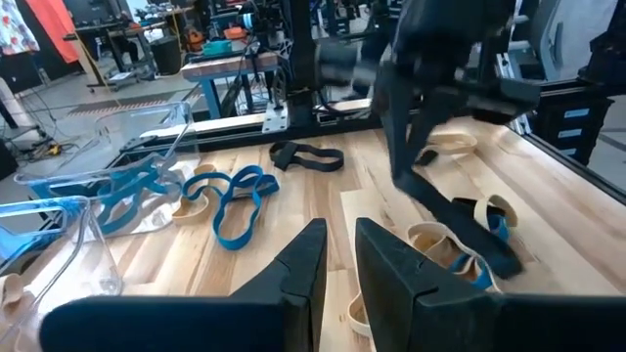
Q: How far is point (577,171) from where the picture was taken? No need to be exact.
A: About 42 centimetres from the camera.
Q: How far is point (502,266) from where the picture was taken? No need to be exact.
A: About 28 centimetres from the camera.
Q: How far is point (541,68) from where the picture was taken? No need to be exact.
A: About 173 centimetres from the camera.
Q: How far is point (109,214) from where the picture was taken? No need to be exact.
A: About 47 centimetres from the camera.
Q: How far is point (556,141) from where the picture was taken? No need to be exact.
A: About 64 centimetres from the camera.
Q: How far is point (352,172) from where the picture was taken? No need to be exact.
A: About 49 centimetres from the camera.
